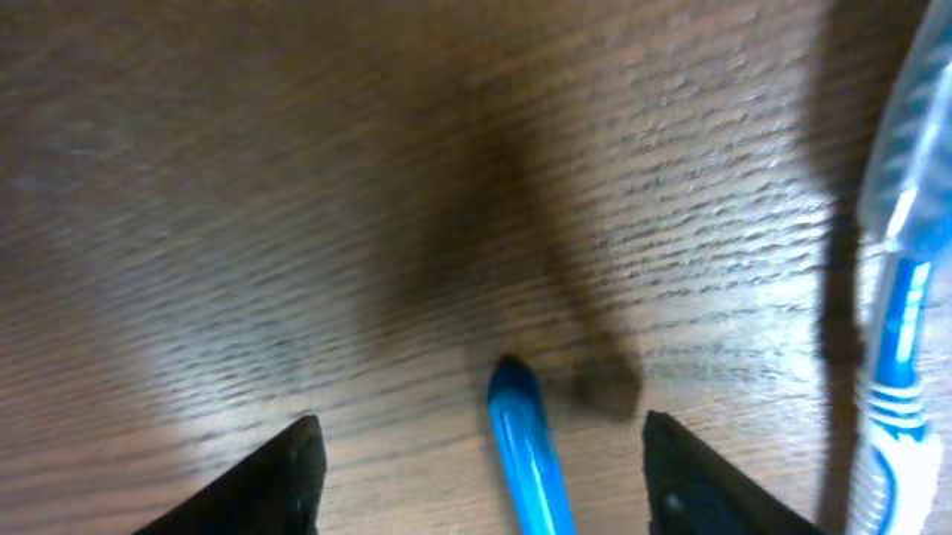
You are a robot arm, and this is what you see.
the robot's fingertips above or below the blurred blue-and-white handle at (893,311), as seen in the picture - below
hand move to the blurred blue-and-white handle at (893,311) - right: 69 millimeters, up: 32 millimeters, back: 4 millimeters
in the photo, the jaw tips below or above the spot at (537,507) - above
